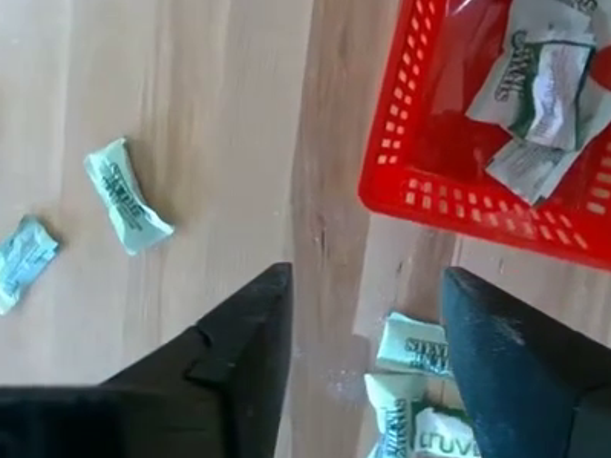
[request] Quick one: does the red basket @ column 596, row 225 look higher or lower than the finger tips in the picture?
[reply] higher
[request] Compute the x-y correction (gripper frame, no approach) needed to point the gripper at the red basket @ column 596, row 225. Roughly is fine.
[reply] 103 mm to the right; 24 mm down
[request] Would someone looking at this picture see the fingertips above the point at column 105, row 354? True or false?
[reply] true
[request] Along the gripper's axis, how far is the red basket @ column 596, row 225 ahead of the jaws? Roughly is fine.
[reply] 99 mm
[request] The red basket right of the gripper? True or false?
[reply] true
